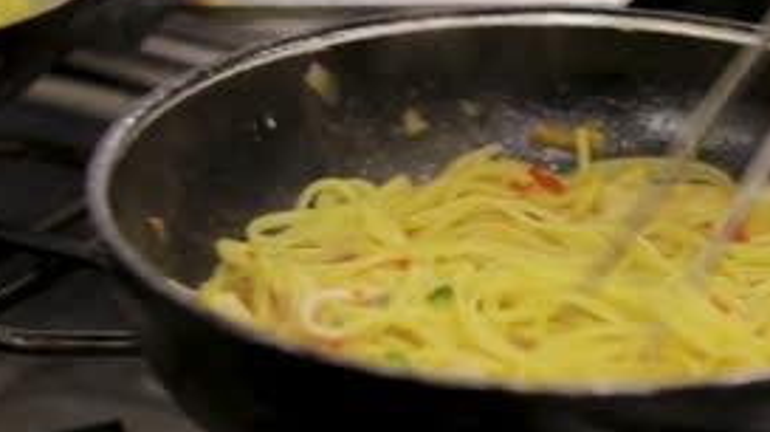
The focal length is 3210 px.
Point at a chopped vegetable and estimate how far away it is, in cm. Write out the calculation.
Pixel: (565, 134)
Opposite edges: (531, 136), (605, 136)
Span in the image = 605 - 531 = 74 px
Real span: about 2.3 cm
Distance = focal length * real span / span in the image = 3210 * 2.3 / 74 = 99.8 cm
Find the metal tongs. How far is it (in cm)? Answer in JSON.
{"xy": [760, 57], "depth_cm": 93.1}
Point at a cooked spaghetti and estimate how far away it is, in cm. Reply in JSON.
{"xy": [534, 258], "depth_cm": 91.3}
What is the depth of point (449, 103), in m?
0.98
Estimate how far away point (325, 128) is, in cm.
96.2
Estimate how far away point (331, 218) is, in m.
0.93
